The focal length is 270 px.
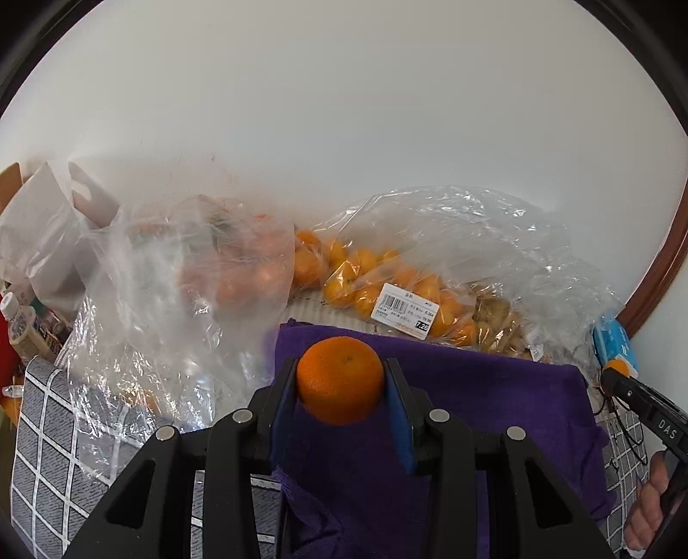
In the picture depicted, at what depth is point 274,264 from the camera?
21.5 centimetres

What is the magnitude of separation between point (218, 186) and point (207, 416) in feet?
0.882

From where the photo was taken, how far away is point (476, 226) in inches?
8.94

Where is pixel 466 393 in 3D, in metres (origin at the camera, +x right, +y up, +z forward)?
(0.114, -0.086, 0.209)

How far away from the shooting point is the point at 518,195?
0.262 m

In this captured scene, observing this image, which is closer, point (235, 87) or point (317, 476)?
point (317, 476)

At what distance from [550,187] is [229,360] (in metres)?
0.411

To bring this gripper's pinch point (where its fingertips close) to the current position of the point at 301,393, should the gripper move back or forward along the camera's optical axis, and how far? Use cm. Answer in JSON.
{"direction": "back", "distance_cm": 2.8}

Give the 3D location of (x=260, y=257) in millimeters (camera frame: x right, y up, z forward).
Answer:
(-66, 34, 211)

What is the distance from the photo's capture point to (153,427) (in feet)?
0.425

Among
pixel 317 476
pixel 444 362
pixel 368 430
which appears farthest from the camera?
pixel 444 362

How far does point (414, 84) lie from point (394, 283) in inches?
8.51

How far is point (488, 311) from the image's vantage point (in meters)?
0.268

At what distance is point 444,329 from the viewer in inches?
9.48

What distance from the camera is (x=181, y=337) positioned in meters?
0.162

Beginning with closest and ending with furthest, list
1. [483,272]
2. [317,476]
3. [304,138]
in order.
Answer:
[317,476] < [304,138] < [483,272]

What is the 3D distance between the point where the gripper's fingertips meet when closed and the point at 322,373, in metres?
0.032

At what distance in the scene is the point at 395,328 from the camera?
0.807 feet

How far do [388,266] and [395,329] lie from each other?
62mm

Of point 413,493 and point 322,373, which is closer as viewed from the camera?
point 322,373

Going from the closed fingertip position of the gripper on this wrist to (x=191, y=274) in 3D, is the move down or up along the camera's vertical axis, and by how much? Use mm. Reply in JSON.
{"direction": "up", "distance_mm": 53}

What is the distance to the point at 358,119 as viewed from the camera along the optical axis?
0.233 metres

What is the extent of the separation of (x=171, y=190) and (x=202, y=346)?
0.262m

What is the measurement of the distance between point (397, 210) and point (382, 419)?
18.6 cm

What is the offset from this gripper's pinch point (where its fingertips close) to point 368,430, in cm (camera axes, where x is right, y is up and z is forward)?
(2.1, -6.0, 4.2)

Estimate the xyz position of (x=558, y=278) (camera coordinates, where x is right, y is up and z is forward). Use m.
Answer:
(0.287, 0.026, 0.258)
